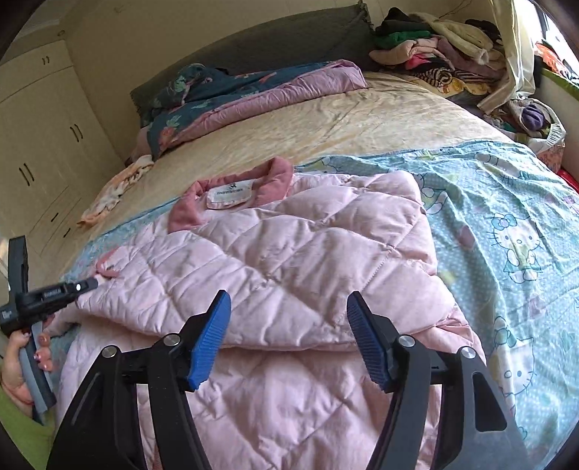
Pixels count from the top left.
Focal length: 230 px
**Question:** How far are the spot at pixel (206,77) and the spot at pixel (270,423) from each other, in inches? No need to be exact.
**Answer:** 63 inches

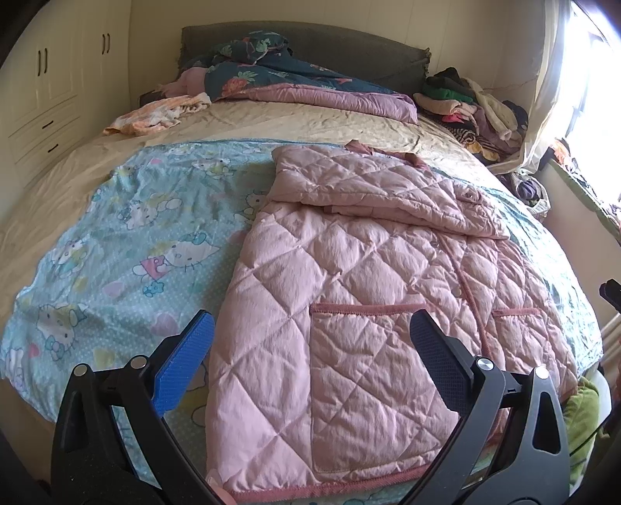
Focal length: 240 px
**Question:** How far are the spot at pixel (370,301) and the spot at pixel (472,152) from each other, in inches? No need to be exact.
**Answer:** 71 inches

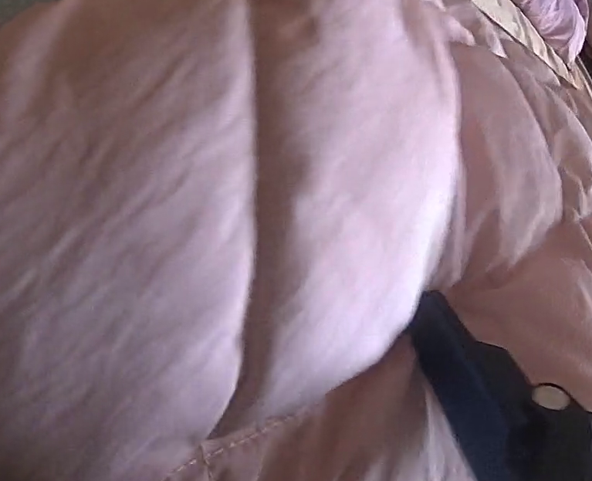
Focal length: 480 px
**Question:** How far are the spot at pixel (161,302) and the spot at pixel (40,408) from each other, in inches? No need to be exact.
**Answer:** 1 inch

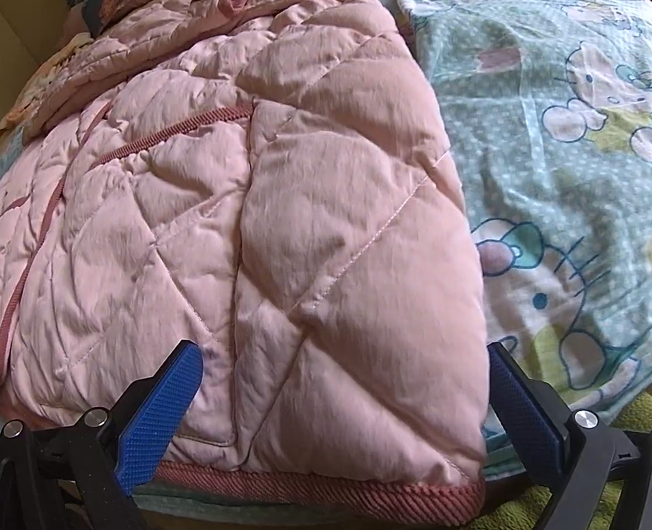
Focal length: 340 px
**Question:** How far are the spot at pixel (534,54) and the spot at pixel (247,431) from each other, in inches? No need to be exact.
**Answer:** 10 inches

